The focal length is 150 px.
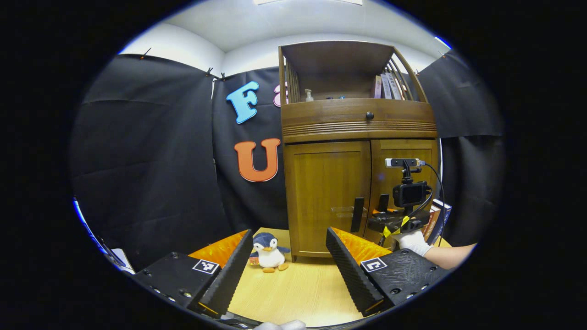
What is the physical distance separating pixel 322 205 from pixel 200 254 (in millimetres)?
416

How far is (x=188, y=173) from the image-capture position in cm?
67.8

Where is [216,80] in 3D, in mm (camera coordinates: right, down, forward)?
(-587, -781, 863)

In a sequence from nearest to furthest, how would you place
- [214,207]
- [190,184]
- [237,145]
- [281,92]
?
[281,92], [190,184], [214,207], [237,145]

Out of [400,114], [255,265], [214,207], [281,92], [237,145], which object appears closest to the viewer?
[400,114]

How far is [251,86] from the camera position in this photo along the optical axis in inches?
33.62

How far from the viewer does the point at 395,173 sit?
37.4 cm

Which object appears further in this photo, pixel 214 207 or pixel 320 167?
pixel 214 207

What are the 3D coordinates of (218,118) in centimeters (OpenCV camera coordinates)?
(-50.1, -39.0, 87.9)

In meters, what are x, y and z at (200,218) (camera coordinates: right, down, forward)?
(-0.533, 0.341, 0.698)

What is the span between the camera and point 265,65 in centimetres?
83.9

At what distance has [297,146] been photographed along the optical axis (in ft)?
1.448

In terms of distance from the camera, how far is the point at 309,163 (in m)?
0.442

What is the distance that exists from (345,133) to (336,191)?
0.662 ft

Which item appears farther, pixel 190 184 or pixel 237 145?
pixel 237 145

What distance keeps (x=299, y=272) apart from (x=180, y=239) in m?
0.650

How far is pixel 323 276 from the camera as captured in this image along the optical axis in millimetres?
429

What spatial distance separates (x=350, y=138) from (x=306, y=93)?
0.522 m

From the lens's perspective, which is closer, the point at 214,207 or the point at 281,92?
the point at 281,92

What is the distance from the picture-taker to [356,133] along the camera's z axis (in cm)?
38.5

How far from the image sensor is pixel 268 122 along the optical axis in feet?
2.864

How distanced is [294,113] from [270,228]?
818 mm

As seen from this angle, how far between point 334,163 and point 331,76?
26.18 inches
